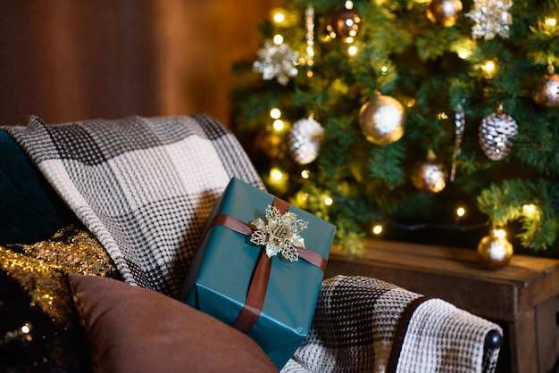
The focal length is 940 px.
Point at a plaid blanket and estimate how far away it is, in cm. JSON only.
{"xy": [139, 186], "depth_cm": 180.5}
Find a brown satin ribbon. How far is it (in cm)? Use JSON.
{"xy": [261, 269], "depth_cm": 161.2}
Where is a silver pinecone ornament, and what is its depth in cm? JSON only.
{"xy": [496, 135], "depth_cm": 209.1}
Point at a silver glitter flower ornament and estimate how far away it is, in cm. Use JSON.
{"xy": [279, 234], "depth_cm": 163.7}
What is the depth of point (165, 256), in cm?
176.0
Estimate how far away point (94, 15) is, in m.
2.284
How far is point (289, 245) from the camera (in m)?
1.646
